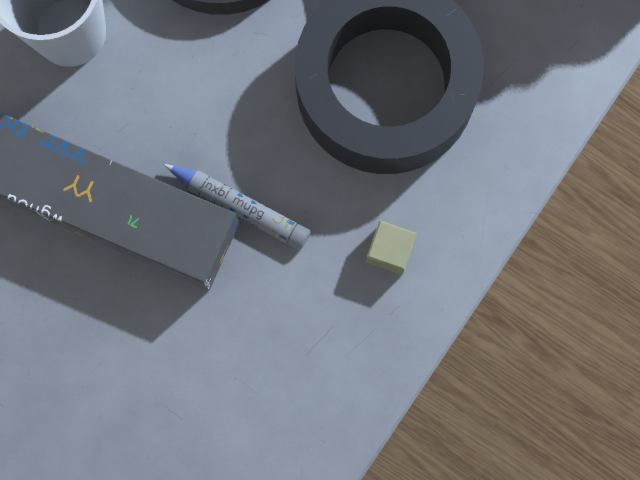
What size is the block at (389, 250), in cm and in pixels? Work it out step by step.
Real size ≈ 2.7 cm
Endpoints: (383, 268), (398, 227)
Size in pixels = sqrt((398 - 383)^2 + (268 - 227)^2) = 44 px
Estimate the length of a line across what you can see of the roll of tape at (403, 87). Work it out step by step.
Real size ≈ 11.3 cm
Endpoints: (296, 87), (481, 87)
Size in pixels = 481 - 296 = 185 px
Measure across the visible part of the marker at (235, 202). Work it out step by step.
Real size ≈ 10.3 cm
Endpoints: (165, 165), (306, 241)
Size in pixels = sqrt((306 - 165)^2 + (241 - 165)^2) = 160 px
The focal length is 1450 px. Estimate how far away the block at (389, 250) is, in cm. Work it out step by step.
Depth = focal length * real size / size in pixels = 1450 * 2.7 / 44 = 89.0 cm
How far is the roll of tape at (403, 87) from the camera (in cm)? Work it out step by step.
Depth = focal length * real size / size in pixels = 1450 * 11.3 / 185 = 88.6 cm
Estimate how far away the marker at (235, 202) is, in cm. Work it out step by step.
Depth = focal length * real size / size in pixels = 1450 * 10.3 / 160 = 93.3 cm
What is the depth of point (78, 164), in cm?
89.0
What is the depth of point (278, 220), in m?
0.908
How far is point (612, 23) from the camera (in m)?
0.941
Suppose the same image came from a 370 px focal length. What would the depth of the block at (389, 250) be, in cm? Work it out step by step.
Depth = focal length * real size / size in pixels = 370 * 2.7 / 44 = 22.7 cm
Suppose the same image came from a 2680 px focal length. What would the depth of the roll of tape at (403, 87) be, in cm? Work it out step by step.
Depth = focal length * real size / size in pixels = 2680 * 11.3 / 185 = 163.7 cm
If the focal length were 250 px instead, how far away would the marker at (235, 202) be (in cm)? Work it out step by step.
Depth = focal length * real size / size in pixels = 250 * 10.3 / 160 = 16.1 cm
